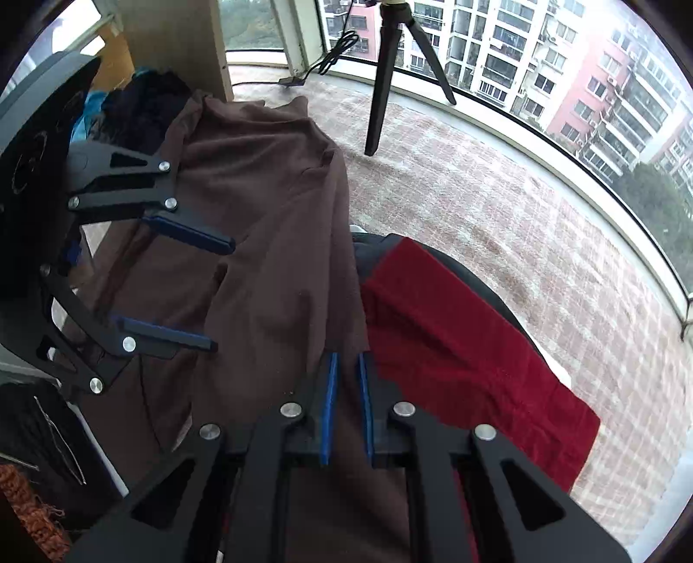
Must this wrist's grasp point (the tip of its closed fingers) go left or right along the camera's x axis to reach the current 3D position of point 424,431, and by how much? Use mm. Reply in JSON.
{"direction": "right", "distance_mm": 21}

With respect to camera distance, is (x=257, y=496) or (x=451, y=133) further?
(x=451, y=133)

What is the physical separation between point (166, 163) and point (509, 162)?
38.5 cm

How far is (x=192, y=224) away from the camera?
0.13 m

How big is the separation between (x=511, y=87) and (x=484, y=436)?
0.45 m

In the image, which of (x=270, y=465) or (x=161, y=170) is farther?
(x=161, y=170)

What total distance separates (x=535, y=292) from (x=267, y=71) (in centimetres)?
60.4

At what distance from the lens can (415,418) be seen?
2.77 inches

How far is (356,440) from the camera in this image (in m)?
0.11

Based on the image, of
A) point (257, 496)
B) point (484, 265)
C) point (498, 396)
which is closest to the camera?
point (257, 496)

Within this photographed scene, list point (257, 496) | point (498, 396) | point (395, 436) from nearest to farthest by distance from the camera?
point (257, 496) < point (395, 436) < point (498, 396)

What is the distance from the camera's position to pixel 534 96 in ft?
0.80

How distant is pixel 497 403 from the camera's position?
0.11 meters

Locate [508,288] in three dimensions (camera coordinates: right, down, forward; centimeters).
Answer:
(16.6, -0.1, 23.6)

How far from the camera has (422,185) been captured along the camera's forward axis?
27.7 centimetres

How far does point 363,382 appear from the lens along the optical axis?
0.09 m

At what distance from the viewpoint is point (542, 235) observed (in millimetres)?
249

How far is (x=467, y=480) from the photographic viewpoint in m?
0.06

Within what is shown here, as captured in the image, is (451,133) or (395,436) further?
(451,133)

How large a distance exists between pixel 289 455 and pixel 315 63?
1.871 feet

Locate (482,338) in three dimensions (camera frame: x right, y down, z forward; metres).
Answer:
(0.071, 0.026, 0.126)

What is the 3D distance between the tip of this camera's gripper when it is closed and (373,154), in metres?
0.26

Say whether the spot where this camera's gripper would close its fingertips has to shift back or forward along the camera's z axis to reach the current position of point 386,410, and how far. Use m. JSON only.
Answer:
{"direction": "back", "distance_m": 0.052}

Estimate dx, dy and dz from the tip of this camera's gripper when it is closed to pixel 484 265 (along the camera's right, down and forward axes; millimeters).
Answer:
(140, -61, 117)

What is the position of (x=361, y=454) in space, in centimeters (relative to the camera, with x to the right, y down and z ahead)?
(0.7, 7.7, 10.7)

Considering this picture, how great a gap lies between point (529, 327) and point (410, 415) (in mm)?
226

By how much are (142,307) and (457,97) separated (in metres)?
0.52
